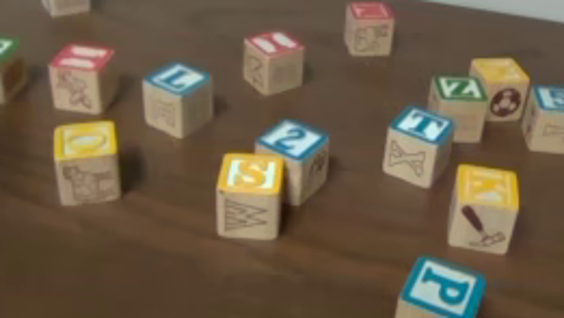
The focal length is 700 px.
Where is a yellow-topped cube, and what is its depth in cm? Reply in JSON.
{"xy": [85, 141], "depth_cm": 35.4}
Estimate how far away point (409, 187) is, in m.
0.396
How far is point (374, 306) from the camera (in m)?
0.320
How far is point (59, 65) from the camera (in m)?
0.415
